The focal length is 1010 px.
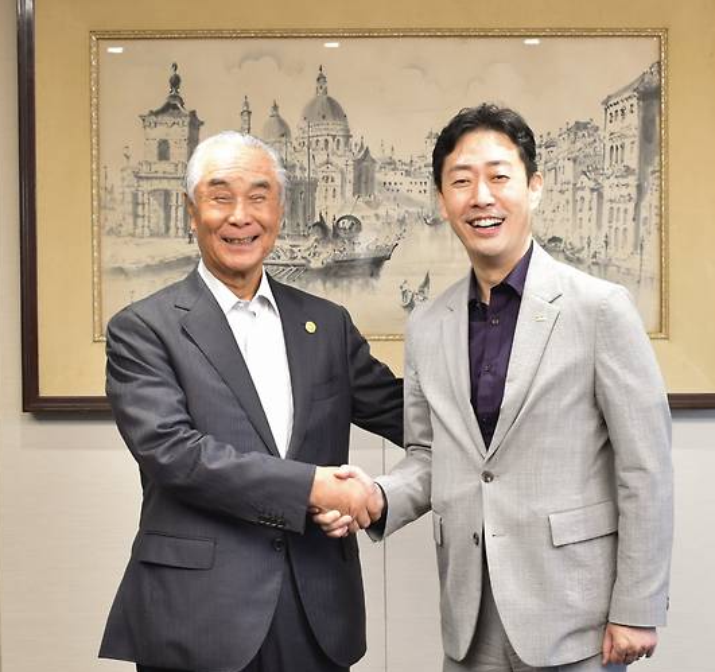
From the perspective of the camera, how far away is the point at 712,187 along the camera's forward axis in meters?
2.73

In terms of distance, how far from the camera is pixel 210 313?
198 cm

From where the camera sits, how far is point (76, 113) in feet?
9.03

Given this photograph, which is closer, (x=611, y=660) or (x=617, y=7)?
(x=611, y=660)

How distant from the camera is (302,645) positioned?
1942 mm

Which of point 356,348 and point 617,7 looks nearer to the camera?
point 356,348

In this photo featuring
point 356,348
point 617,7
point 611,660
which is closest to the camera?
point 611,660

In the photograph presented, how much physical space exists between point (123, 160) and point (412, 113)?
806mm

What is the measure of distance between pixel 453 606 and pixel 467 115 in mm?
925

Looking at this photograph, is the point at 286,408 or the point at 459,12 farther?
the point at 459,12

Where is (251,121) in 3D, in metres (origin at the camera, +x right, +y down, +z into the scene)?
(-0.29, -0.59, 2.77)

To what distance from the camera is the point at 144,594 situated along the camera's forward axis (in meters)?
1.91

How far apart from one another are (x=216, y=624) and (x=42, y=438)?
3.80ft

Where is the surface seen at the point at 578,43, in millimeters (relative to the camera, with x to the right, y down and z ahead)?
(604, -799, 2730)

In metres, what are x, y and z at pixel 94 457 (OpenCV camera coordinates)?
(-0.73, 0.34, 2.83)

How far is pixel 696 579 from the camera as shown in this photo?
2.81 m

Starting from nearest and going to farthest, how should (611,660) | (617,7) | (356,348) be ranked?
(611,660)
(356,348)
(617,7)

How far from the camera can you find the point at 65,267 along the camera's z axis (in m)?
2.78

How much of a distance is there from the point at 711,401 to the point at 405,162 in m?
1.06

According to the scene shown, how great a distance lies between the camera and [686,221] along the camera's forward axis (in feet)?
8.98

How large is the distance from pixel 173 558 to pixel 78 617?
1.12 meters

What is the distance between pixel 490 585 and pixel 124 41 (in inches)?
70.2

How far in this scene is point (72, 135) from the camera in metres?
2.76
